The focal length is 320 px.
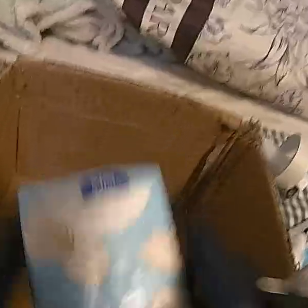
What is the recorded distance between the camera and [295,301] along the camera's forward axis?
75mm

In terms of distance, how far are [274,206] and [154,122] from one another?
12.4cm

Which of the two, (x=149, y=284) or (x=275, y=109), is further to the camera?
(x=275, y=109)

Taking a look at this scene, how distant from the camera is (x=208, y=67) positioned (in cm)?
53.8

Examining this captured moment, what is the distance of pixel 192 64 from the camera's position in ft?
1.770

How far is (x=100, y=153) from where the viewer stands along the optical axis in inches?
11.85

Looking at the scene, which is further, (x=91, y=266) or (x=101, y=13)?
(x=101, y=13)

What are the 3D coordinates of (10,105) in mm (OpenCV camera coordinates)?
(-120, -41, 244)

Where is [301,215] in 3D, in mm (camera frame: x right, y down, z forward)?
(220, 90, 428)

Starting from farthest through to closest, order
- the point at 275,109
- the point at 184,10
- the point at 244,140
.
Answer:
the point at 275,109 → the point at 184,10 → the point at 244,140

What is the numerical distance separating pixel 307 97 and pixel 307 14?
0.632ft

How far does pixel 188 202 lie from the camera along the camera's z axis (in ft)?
1.131

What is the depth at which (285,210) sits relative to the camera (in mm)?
424

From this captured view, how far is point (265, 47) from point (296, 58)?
7.7cm

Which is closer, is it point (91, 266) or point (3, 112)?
point (91, 266)

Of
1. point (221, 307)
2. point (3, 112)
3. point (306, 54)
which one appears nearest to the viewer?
point (221, 307)

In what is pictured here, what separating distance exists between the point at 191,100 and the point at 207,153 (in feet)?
0.191

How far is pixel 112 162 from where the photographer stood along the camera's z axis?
30.8 cm

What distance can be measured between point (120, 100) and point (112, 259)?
185 mm

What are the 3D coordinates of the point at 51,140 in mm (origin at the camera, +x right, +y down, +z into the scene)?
(-97, -13, 291)

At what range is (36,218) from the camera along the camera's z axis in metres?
0.097

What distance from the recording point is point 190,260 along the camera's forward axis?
0.101 meters

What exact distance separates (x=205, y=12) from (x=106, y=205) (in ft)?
1.482
